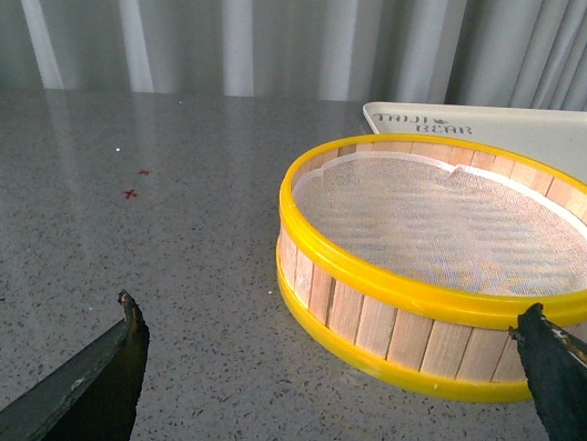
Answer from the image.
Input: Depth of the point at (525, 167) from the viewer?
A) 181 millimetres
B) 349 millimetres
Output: B) 349 millimetres
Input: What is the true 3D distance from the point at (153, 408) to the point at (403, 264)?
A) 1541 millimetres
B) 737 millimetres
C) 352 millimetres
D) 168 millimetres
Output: D) 168 millimetres
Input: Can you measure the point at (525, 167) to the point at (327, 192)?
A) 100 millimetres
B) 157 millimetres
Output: B) 157 millimetres
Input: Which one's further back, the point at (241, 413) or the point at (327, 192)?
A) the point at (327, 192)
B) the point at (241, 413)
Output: A) the point at (327, 192)
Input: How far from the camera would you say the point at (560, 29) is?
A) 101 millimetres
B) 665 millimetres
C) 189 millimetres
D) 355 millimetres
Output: B) 665 millimetres
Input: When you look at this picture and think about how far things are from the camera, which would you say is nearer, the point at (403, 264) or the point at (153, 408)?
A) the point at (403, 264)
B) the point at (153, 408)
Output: B) the point at (153, 408)
